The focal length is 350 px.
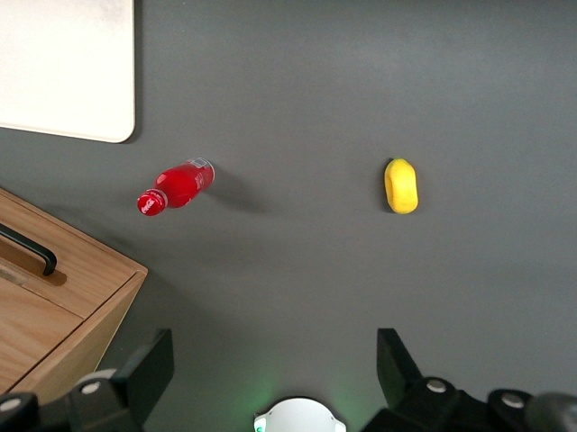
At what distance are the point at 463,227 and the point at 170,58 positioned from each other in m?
0.53

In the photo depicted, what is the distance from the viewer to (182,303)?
2.081 feet

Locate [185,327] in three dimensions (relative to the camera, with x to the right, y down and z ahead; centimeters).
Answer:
(-20.2, 20.9, 65.0)

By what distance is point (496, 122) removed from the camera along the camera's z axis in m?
0.52

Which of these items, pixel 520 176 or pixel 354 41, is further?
pixel 520 176

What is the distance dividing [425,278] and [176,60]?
0.53m

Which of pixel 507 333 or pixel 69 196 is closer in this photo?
pixel 69 196

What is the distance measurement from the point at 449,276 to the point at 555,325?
228mm

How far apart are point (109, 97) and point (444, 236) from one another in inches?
22.60

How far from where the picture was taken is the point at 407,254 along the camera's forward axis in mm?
589

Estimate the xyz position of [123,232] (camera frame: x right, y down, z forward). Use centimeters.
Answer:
(-29.0, 2.8, 59.3)

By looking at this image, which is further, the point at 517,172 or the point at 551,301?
the point at 551,301

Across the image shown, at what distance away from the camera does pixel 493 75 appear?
0.50 meters

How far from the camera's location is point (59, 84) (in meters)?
0.52

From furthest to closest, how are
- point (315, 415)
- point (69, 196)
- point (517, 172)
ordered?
point (315, 415), point (69, 196), point (517, 172)

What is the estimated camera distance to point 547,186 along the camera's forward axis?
545 millimetres

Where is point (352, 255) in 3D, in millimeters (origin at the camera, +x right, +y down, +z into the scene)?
(101, 66, 593)

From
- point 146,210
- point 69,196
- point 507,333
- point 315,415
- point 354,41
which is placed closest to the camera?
point 146,210

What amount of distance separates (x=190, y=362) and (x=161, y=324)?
0.322ft

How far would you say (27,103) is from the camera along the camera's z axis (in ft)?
1.73

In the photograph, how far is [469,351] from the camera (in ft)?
2.13

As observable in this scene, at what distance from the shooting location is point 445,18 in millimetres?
475

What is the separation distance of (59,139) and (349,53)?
1.534ft
